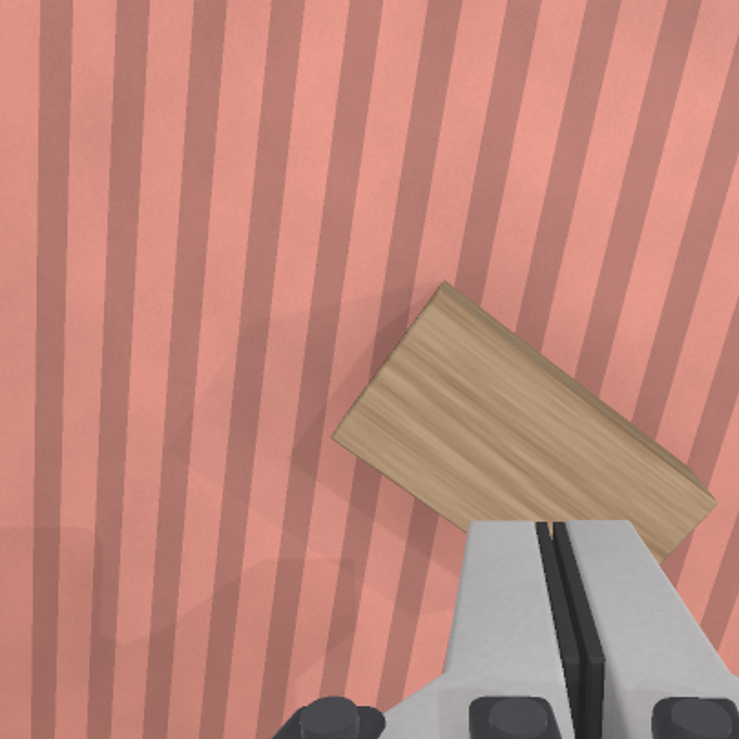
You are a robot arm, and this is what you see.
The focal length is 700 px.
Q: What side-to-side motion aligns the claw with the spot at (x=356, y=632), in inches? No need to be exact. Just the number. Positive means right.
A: -2
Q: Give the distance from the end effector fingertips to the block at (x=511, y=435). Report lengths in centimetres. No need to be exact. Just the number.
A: 6
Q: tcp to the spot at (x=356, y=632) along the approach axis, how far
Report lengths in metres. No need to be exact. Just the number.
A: 0.08
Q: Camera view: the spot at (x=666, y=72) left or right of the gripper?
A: right
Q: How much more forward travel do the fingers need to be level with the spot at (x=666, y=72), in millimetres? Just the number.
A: 77
